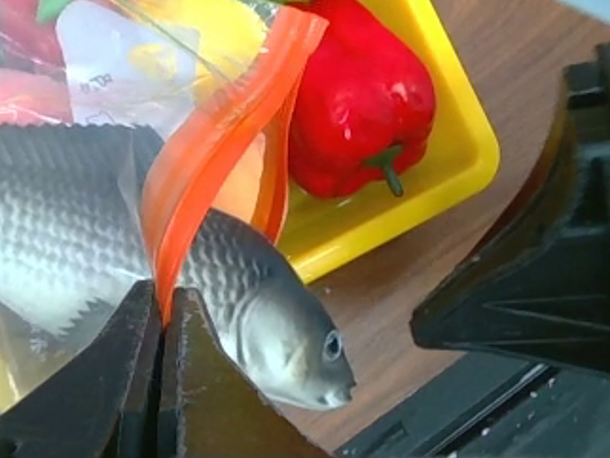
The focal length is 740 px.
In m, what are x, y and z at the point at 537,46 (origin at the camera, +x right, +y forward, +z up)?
(0.132, 0.435, 0.105)

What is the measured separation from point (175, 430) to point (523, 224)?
0.210 m

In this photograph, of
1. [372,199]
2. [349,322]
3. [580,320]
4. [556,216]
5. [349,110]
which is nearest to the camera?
[556,216]

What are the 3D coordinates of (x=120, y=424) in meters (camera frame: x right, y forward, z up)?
(-0.020, 0.081, -0.022)

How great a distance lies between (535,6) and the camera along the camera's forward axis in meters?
0.436

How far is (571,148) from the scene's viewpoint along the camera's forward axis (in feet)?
0.768

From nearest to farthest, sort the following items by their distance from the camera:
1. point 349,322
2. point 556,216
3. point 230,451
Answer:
point 230,451 < point 556,216 < point 349,322

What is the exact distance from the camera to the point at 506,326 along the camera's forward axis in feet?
0.946

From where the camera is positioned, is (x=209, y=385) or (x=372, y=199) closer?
(x=209, y=385)

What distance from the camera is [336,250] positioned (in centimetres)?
32.5

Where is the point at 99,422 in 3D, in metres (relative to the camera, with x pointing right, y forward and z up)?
(-0.023, 0.082, -0.022)

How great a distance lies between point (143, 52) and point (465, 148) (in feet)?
0.605

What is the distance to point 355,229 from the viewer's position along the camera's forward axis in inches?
12.91

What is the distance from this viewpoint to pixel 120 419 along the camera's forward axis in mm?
82

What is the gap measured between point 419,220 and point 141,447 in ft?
0.888

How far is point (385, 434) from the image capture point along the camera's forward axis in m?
0.399

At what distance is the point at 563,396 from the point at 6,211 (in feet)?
1.096

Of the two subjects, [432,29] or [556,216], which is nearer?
[556,216]

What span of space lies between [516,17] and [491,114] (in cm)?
6.0

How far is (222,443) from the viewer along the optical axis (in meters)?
0.078

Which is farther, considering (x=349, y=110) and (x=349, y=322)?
(x=349, y=322)

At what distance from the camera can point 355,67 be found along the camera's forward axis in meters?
0.322

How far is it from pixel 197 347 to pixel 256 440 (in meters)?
0.032
